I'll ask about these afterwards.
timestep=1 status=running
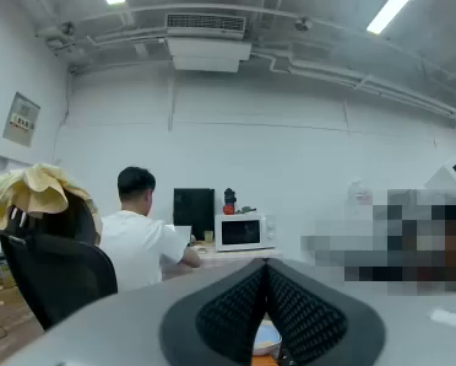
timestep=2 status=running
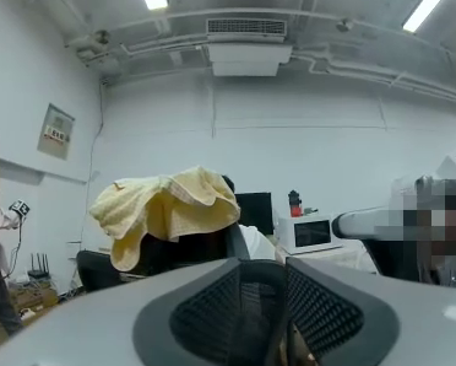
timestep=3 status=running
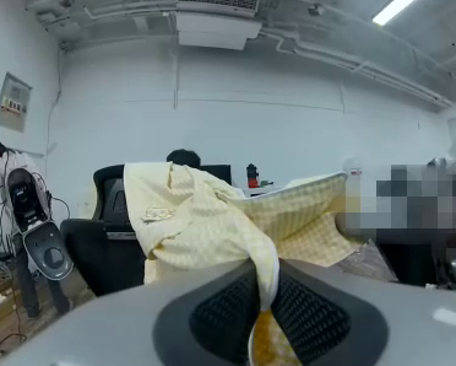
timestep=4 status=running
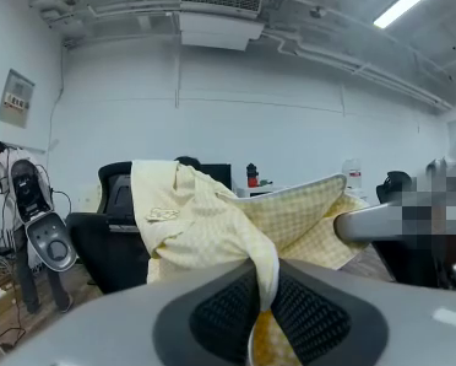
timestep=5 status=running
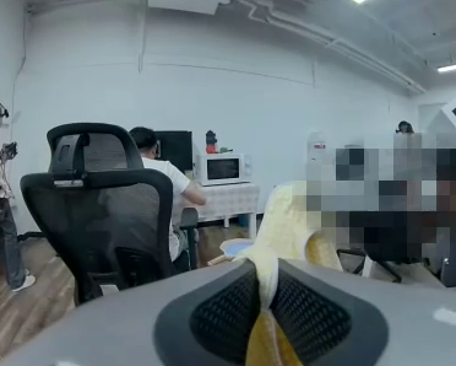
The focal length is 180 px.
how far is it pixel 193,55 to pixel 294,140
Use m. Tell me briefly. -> Straight line: 1.96 m.
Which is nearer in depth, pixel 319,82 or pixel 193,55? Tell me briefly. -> It looks like pixel 193,55 is nearer.
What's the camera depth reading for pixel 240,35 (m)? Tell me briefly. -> I'd estimate 2.23 m.
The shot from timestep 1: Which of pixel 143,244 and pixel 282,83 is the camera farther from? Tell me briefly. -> Pixel 282,83 is the farther one.
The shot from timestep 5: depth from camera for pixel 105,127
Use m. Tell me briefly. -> 0.48 m or so.
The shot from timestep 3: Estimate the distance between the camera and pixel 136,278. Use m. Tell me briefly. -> Roughly 0.50 m from the viewpoint.
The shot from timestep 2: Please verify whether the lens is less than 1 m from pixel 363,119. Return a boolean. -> False
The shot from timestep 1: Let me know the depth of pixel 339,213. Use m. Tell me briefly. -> 2.31 m or so.
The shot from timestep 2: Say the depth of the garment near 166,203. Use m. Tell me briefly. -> About 0.31 m from the camera.
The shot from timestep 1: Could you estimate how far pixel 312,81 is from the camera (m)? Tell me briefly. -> Around 2.52 m.
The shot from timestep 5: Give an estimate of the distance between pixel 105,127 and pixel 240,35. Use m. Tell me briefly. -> Roughly 2.70 m.
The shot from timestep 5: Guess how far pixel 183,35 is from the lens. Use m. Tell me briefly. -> The depth is 2.06 m.
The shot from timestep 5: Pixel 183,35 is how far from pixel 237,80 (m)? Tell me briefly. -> Approximately 0.98 m.
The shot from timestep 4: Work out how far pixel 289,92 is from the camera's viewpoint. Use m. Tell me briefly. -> Its depth is about 2.49 m.
